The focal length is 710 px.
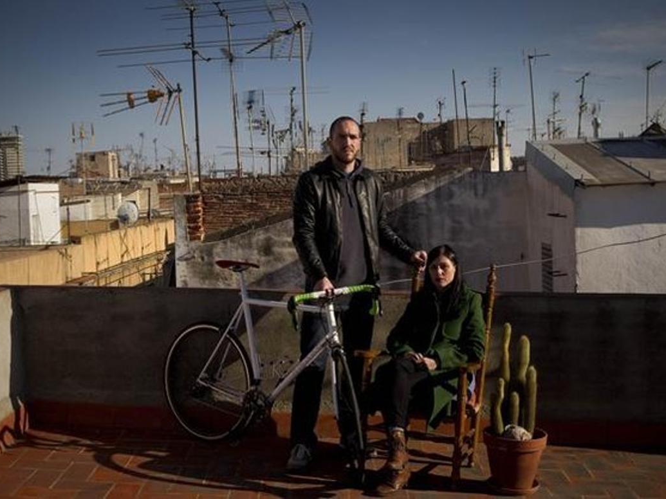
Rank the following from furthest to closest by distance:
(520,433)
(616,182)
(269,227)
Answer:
(269,227) → (616,182) → (520,433)

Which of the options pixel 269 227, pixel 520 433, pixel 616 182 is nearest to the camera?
pixel 520 433

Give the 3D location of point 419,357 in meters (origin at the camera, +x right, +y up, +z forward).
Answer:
(0.49, -0.61, 4.03)

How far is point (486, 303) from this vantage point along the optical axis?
4399 millimetres

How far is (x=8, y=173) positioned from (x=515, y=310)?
82.3 feet

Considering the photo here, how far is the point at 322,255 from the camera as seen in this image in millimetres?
4385

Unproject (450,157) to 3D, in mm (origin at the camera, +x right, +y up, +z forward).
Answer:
(3621, 2819, 21712)

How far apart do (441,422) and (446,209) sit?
9144 millimetres

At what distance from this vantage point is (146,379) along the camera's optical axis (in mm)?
4934

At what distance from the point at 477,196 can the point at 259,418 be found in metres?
9.43

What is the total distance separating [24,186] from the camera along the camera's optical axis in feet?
77.3

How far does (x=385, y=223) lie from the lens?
4619 mm

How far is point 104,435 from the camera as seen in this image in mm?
4818

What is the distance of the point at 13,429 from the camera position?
4.70 m

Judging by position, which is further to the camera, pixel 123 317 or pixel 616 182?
pixel 616 182

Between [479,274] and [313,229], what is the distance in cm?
923

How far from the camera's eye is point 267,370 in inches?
189

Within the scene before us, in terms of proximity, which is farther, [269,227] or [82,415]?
[269,227]

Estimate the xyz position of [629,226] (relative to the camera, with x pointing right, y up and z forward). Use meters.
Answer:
(4.14, 0.33, 9.82)

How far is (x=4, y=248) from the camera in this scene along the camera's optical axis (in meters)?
20.7

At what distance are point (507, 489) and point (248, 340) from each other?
74.9 inches

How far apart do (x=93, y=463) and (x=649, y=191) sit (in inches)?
325

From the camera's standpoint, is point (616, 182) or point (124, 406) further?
point (616, 182)
